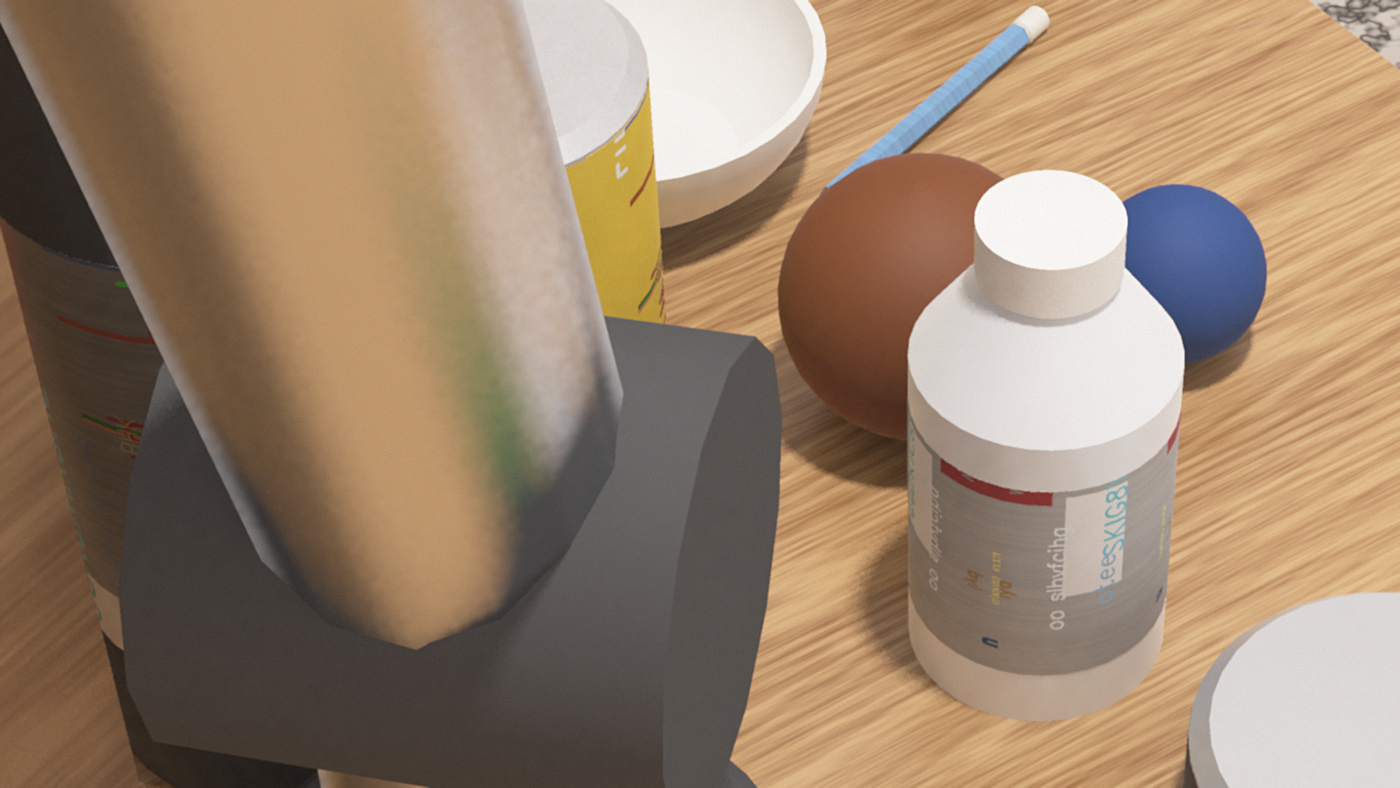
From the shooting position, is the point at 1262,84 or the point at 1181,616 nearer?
the point at 1181,616

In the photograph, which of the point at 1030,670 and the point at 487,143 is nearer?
the point at 487,143

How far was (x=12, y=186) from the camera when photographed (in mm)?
606

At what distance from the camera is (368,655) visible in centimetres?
54.2

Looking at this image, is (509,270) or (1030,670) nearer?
(509,270)

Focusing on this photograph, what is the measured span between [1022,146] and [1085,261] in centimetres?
21.6

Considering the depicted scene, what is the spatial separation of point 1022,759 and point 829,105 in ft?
0.747

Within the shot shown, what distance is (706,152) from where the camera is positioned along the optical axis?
2.818ft

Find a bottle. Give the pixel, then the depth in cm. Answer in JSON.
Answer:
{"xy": [1042, 459], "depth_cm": 66.6}

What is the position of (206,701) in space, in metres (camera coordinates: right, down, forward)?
(-0.082, 0.051, 0.556)

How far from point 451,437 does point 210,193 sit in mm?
73

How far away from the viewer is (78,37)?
40.2 cm

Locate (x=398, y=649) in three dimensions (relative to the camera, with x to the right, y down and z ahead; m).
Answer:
(-0.049, 0.041, 0.540)

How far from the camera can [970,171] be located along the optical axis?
757 millimetres

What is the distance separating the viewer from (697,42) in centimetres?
87.8

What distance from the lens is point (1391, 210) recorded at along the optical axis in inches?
32.94

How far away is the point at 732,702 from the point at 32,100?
163mm

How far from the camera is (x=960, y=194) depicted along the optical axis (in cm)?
74.8
